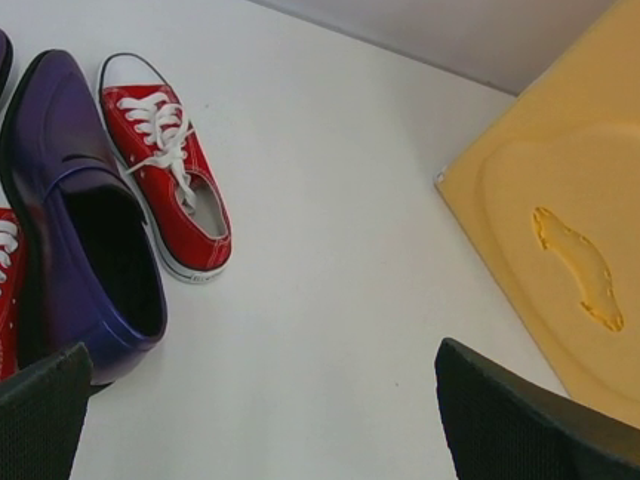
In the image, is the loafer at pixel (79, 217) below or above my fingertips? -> above
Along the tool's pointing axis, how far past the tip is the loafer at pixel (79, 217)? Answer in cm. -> 22.4 centimetres
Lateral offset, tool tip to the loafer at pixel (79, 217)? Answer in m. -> left 0.133 metres
